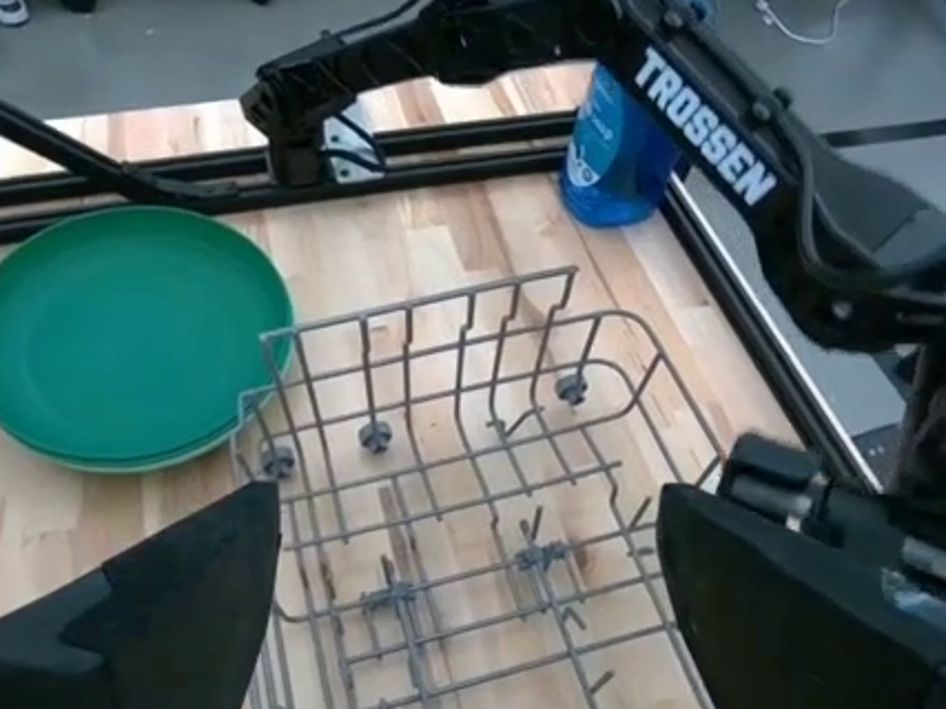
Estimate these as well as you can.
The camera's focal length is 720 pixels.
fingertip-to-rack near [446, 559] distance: 43.5 cm
